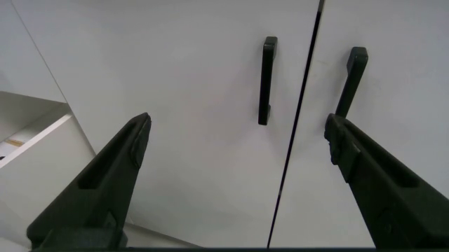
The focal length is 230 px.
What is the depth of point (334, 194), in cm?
34.9
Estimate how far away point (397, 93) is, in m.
0.227
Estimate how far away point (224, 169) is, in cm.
38.6
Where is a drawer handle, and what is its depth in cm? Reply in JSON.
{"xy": [270, 45], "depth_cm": 21.5}
